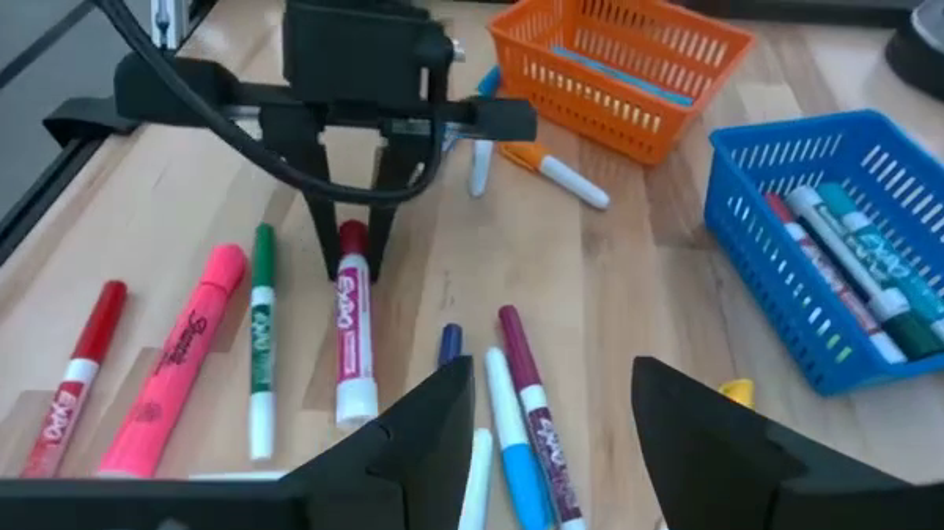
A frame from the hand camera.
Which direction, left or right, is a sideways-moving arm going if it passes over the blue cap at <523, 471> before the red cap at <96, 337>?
left
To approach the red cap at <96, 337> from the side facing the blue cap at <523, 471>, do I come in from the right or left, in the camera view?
right
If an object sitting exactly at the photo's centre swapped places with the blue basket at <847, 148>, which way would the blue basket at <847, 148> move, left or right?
left
